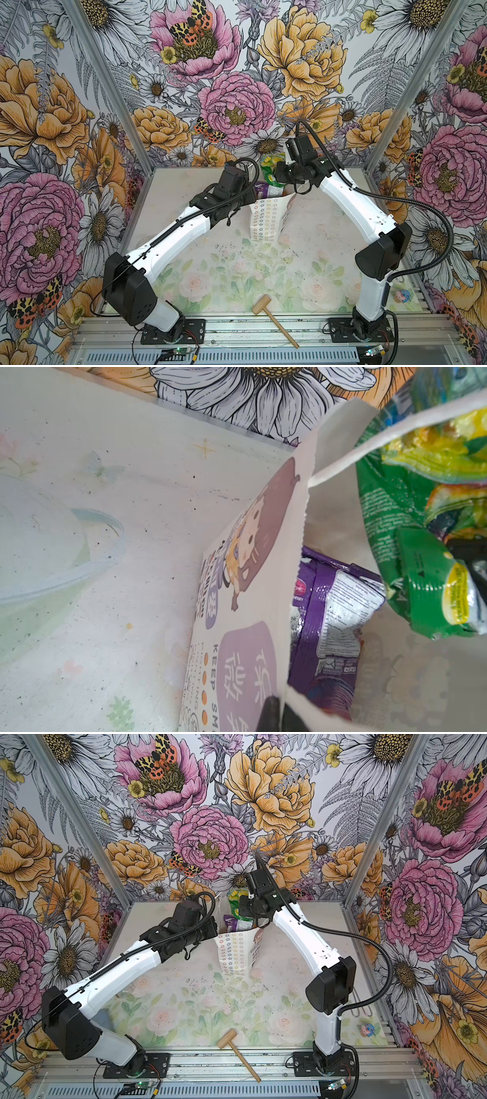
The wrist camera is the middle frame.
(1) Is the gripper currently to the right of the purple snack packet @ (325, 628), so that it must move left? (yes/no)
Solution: no
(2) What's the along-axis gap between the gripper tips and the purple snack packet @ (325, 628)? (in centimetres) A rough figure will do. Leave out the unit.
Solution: 9
